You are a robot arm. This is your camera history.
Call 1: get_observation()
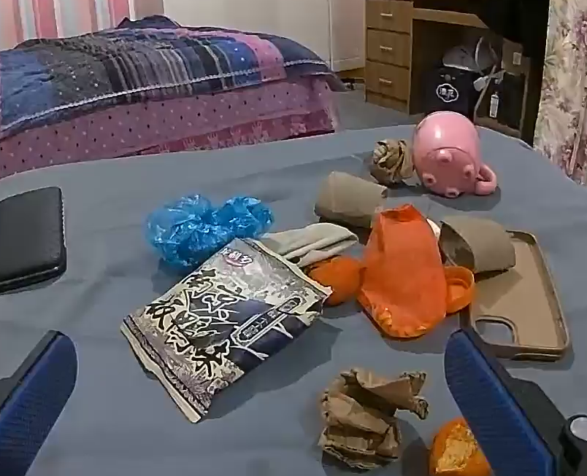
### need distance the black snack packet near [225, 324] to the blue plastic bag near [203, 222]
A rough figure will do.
about 11 centimetres

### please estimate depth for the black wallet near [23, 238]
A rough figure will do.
about 36 centimetres

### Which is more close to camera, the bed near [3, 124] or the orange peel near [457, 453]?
the orange peel

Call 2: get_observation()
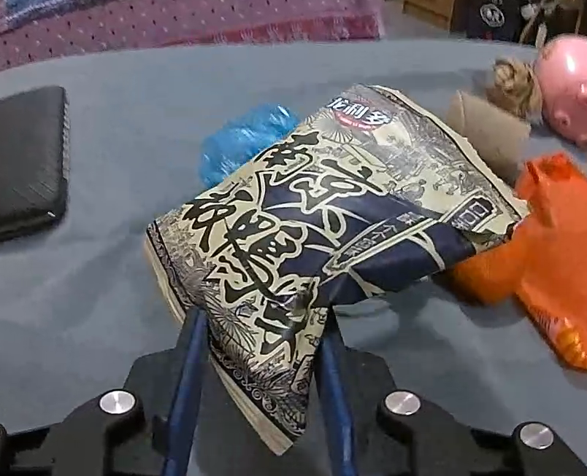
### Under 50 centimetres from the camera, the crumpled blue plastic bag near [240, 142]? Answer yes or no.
yes

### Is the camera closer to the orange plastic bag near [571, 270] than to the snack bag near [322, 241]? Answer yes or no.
no

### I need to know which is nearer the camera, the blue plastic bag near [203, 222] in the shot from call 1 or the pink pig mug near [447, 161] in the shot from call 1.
the blue plastic bag

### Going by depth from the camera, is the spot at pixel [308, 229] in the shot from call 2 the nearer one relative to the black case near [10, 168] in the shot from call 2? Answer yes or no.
yes

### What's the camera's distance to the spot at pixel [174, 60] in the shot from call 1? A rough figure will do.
about 118 centimetres

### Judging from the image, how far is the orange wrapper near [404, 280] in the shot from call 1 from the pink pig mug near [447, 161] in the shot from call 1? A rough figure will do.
about 17 centimetres

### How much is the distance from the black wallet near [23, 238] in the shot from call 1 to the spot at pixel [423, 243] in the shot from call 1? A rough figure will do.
about 34 centimetres

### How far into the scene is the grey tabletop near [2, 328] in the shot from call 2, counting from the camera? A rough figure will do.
about 17 centimetres

